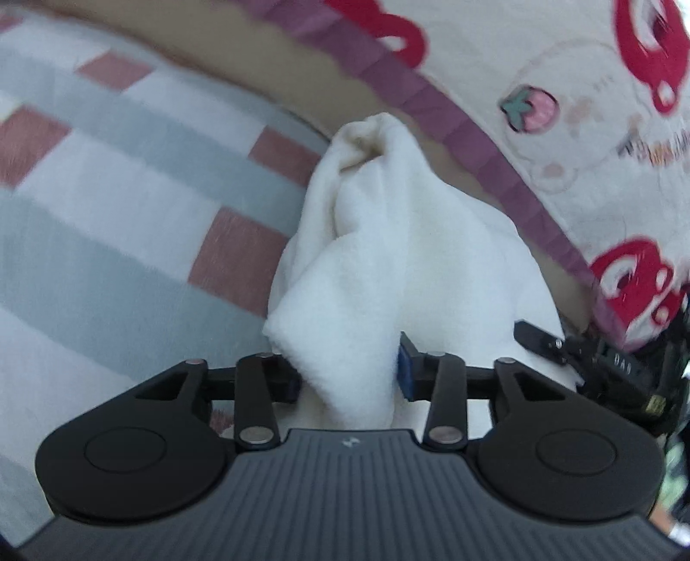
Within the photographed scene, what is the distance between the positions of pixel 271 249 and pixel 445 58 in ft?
0.863

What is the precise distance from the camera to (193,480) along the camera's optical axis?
45mm

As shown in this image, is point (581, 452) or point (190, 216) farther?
point (190, 216)

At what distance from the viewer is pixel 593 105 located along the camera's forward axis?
10.66 inches

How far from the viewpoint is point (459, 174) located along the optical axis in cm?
37.0

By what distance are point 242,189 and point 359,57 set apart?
190 millimetres

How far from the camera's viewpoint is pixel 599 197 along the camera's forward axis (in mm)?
365

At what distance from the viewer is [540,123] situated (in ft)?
1.000

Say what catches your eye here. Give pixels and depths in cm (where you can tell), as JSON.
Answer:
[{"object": "purple ruffle", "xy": [491, 159], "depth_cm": 35.1}, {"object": "white fleece garment", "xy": [387, 242]}]

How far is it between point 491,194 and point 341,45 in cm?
26.3

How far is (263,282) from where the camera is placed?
20.2 centimetres

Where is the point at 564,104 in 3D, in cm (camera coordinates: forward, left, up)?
(28.0, -26.1, 20.2)

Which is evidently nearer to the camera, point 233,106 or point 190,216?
point 190,216

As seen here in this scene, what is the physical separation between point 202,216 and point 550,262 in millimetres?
513

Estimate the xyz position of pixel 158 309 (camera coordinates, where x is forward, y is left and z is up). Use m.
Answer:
(0.152, 0.103, -0.020)

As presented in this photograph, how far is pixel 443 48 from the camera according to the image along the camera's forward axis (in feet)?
0.858

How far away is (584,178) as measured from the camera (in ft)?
1.141
